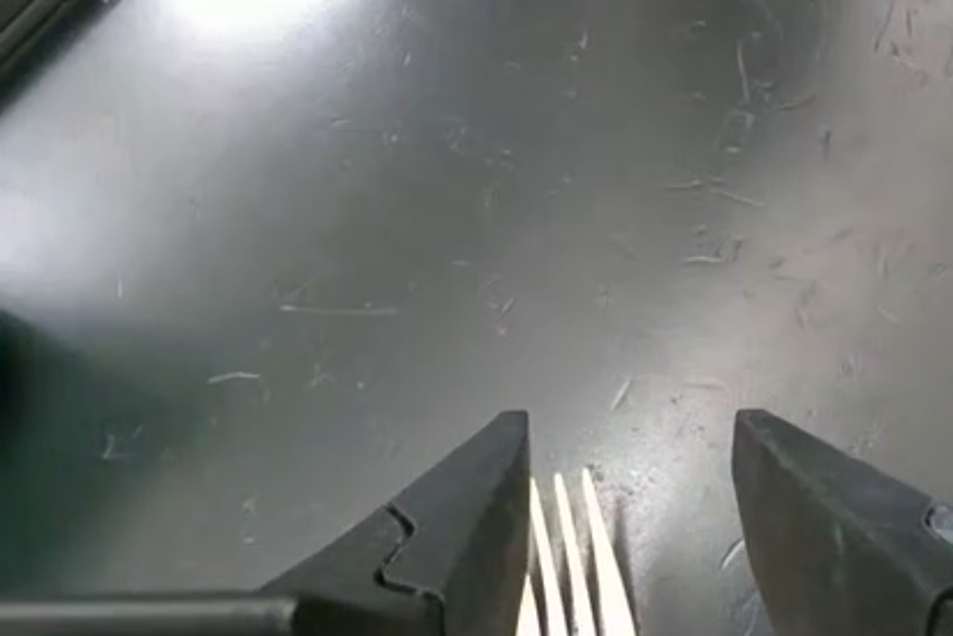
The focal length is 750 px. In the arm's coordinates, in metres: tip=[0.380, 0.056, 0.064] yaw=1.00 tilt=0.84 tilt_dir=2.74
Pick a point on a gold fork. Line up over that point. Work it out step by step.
Gold fork: at (577, 586)
Going straight down, the gripper lands at: (666, 534)
Error right in the image ≈ -0.020 m
Error up in the image ≈ -0.011 m
Image right, in the arm's axes = (cos(yaw), sin(yaw)) = (cos(1.00), sin(1.00)) = (0.540, 0.841)
Image up, in the arm's axes = (-sin(yaw), cos(yaw)) = (-0.841, 0.540)
Move = error right * image right + error up * image up = -0.020 * (0.540, 0.841) + (-0.011) * (-0.841, 0.540) = (-0.002, -0.023) m
Goal = tip + move = (0.380, 0.056) + (-0.002, -0.023) = (0.378, 0.033) m
Length of the move = sqrt((-0.002)^2 + (-0.023)^2) = 0.023 m
Lined up to begin with (within 0.02 m)? 0.023 >= 0.02, so no
